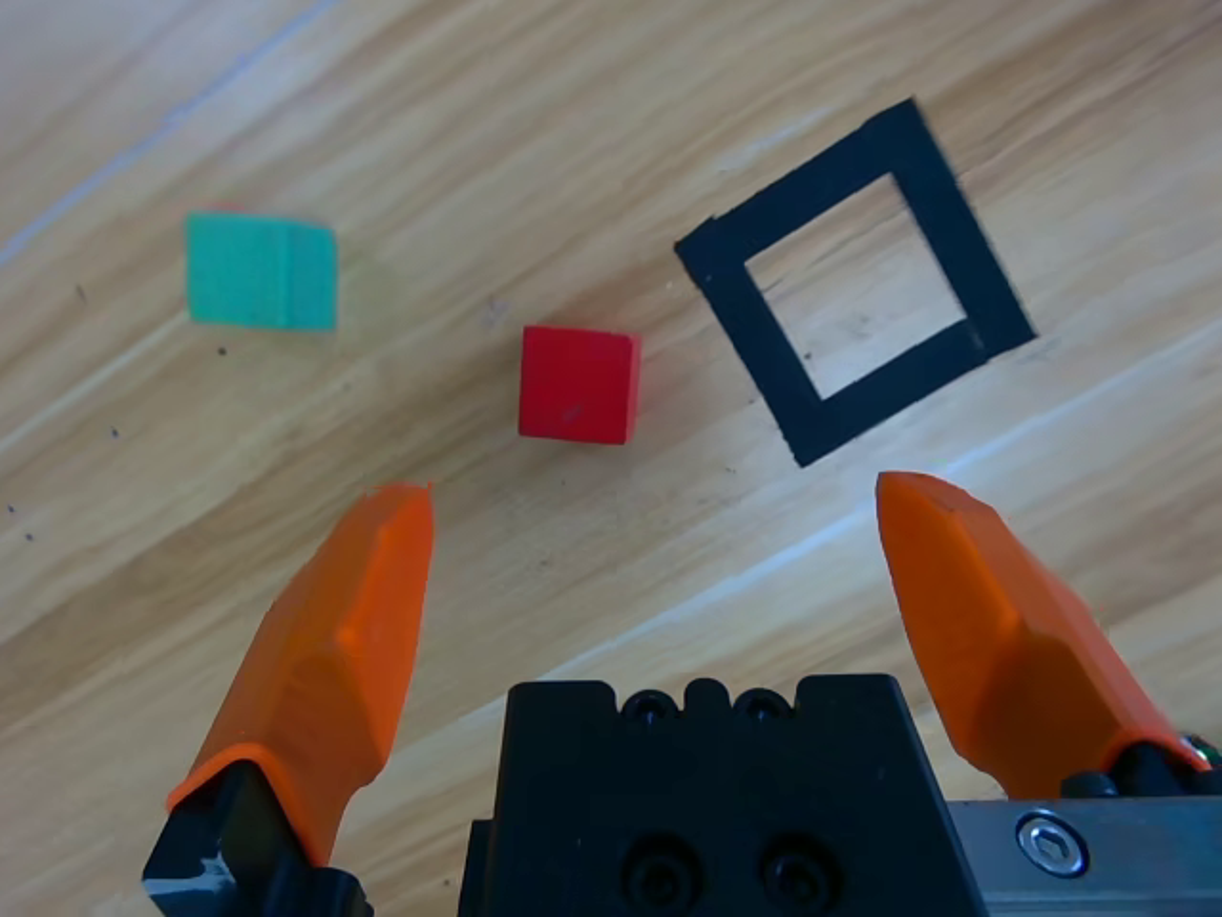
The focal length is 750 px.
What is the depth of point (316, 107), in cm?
30.3
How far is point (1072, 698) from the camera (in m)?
0.088
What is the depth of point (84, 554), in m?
0.352
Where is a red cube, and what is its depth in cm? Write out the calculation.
Position in the image: (575, 381)
Edges: (575, 442), (584, 330)
Apparent span = sqrt((584 - 575)**2 + (442 - 330)**2) = 112 px
Real span ~ 4.0 cm
Depth = focal length * real span / apparent span = 750 * 4.0 / 112 = 26.8 cm
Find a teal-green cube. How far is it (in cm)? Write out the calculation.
Position in the image: (262, 270)
Edges: (257, 327), (263, 216)
Apparent span = sqrt((263 - 257)**2 + (327 - 216)**2) = 111 px
Real span ~ 4.0 cm
Depth = focal length * real span / apparent span = 750 * 4.0 / 111 = 27.0 cm
